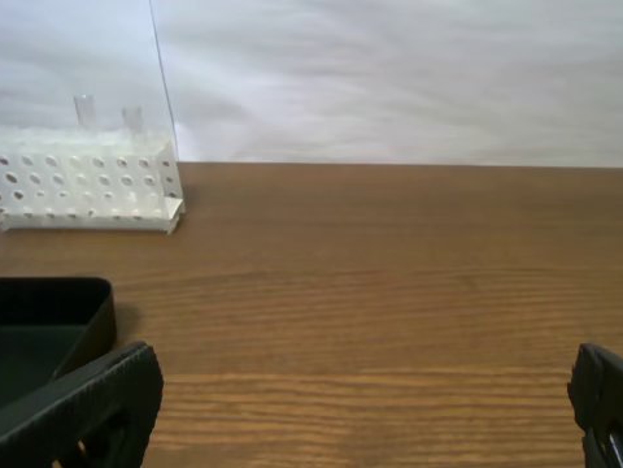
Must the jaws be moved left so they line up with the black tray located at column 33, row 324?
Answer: Yes
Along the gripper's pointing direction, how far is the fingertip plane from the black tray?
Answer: 14.7 centimeters
